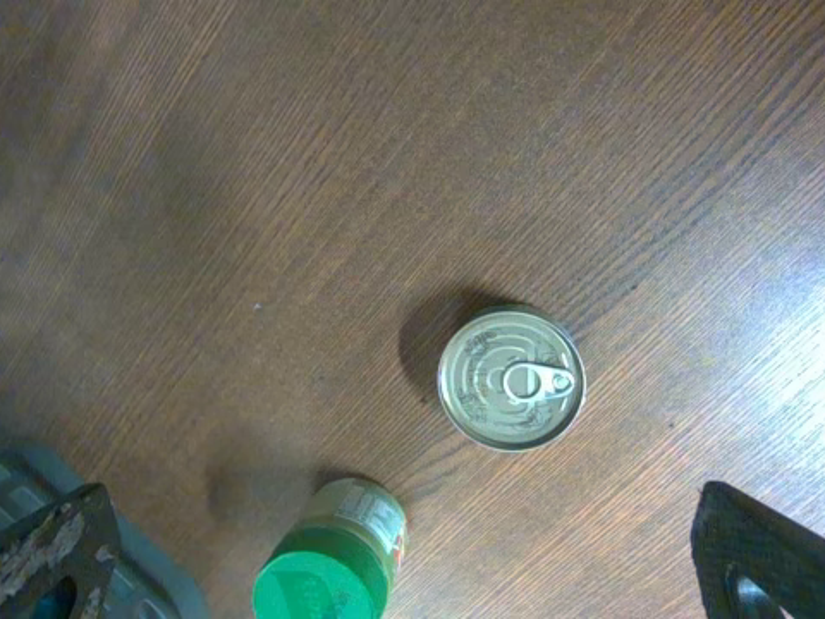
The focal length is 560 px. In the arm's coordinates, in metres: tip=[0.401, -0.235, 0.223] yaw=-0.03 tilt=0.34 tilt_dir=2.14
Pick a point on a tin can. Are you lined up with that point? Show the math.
Tin can: at (511, 375)
Spot straight below the gripper: (486, 318)
Error right in the picture ≈ 0.014 m
Error up in the picture ≈ -0.030 m
Picture right, in the arm's axes = (cos(yaw), sin(yaw)) = (cos(-0.03), sin(-0.03)) = (1.000, -0.030)
Picture up, in the arm's axes = (-sin(yaw), cos(yaw)) = (0.030, 1.000)
Move = error right × picture right + error up × picture up = 0.014 × (1.000, -0.030) + (-0.030) × (0.030, 1.000) = (0.013, -0.030) m
Target = tip + move = (0.401, -0.235) + (0.013, -0.030) = (0.414, -0.265) m
Length of the move = √(0.013² + (-0.030)²) = 0.033 m
Lined up (within 0.02 m)? 0.033 ≥ 0.02, so no
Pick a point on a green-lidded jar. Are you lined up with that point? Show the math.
Green-lidded jar: at (332, 566)
Spot straight below the gripper: (486, 318)
Error right in the picture ≈ -0.068 m
Error up in the picture ≈ -0.119 m
Picture right, in the arm's axes = (cos(yaw), sin(yaw)) = (cos(-0.03), sin(-0.03)) = (1.000, -0.030)
Picture up, in the arm's axes = (-sin(yaw), cos(yaw)) = (0.030, 1.000)
Move = error right × picture right + error up × picture up = -0.068 × (1.000, -0.030) + (-0.119) × (0.030, 1.000) = (-0.072, -0.117) m
Target = tip + move = (0.401, -0.235) + (-0.072, -0.117) = (0.329, -0.352) m
Length of the move = √((-0.072)² + (-0.117)²) = 0.137 m
Lined up (within 0.02 m)? 0.137 ≥ 0.02, so no
